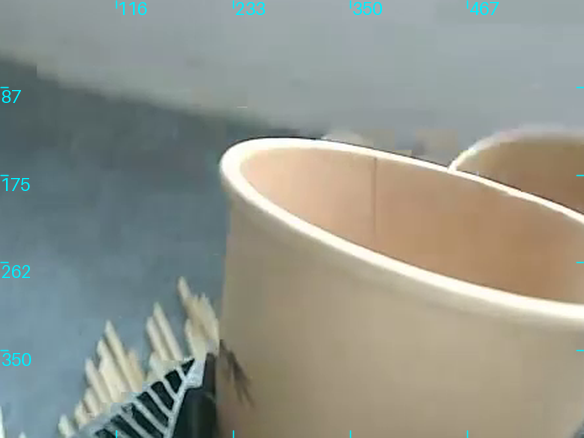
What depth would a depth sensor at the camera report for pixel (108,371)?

Close to 391 mm.

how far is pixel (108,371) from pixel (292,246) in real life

My estimate is 353 mm.

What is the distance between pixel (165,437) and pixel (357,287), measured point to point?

Best guess: 45 mm.

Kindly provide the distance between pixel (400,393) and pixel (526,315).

About 18 mm.

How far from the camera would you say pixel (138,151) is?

Somewhere near 577 mm.

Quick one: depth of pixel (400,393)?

75 mm.

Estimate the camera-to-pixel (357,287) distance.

71 mm or so.

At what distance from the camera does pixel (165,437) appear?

Depth: 94 mm.

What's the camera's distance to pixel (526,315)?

Depth: 67 mm.

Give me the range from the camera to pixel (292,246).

I'd say 77 mm.

